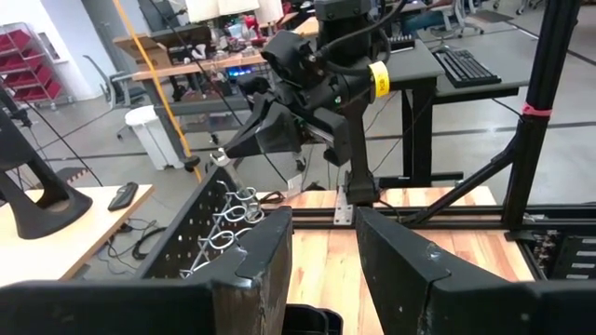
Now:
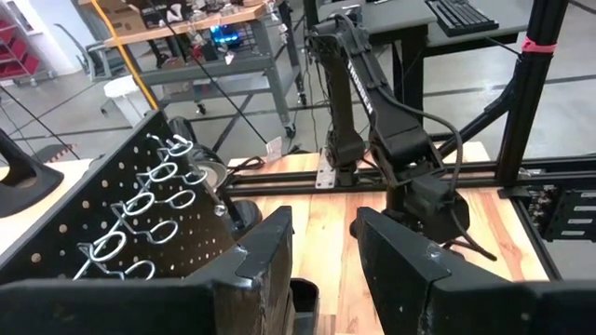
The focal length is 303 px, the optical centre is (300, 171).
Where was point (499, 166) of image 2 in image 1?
[505, 210]
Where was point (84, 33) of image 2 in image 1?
[107, 63]
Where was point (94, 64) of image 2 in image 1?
[115, 93]
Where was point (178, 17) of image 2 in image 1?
[202, 55]
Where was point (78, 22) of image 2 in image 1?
[103, 54]
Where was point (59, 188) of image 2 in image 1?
[88, 213]
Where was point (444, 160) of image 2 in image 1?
[454, 203]
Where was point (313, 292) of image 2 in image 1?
[339, 323]
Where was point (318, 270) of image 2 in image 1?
[338, 301]
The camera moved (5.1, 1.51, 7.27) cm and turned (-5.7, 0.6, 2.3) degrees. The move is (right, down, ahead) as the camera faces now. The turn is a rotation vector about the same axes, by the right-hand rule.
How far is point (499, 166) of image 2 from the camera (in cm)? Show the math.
In image 1: (505, 210)
Lens distortion: small
Corrected for the turn = (505, 210) rotated by (5.7, -0.6, -2.3) degrees = (500, 171)
Disparity in y = 171 - 166 = 5 px, too small to triangulate
Estimated depth ≈ 68.1 cm
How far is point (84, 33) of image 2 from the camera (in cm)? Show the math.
In image 1: (107, 63)
Lens distortion: small
Corrected for the turn = (107, 63) rotated by (5.7, -0.6, -2.3) degrees = (89, 35)
Disparity in x = 89 - 84 = 5 px, too small to triangulate
Estimated depth ≈ 454.6 cm
